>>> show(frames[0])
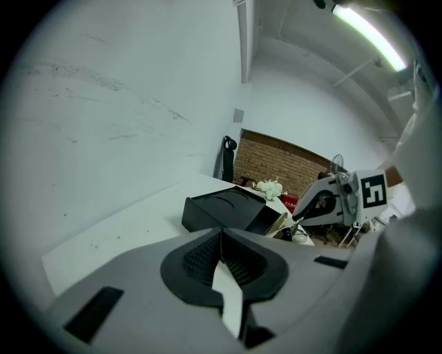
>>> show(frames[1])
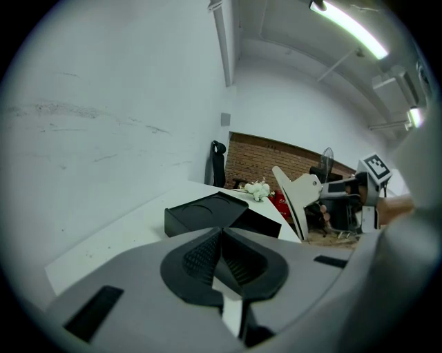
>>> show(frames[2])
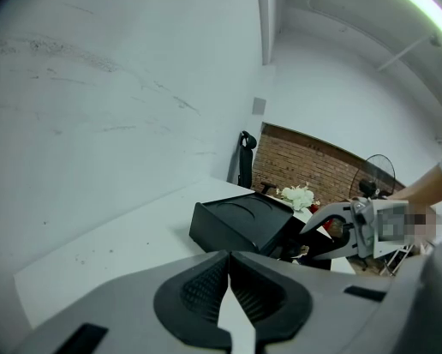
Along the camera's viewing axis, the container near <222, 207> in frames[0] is 26 cm out.
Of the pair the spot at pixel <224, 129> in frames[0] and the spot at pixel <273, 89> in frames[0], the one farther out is the spot at pixel <273, 89> in frames[0].
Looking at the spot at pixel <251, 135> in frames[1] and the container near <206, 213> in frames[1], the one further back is the spot at pixel <251, 135> in frames[1].
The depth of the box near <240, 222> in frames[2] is 23 cm.
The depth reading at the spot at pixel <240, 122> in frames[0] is 159 cm.
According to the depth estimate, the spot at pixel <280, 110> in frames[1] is 151 cm from the camera.
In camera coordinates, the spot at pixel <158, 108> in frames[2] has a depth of 28 cm.
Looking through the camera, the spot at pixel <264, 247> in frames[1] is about 6 cm away.
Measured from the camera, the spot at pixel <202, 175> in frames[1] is 120 cm away.
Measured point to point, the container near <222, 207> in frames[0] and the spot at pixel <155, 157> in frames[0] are 26 cm apart.
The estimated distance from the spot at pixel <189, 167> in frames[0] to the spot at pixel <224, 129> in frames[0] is 83 cm.
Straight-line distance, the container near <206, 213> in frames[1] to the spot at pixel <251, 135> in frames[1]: 177 cm.
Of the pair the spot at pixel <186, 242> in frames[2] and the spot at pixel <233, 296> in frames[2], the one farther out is the spot at pixel <186, 242> in frames[2].
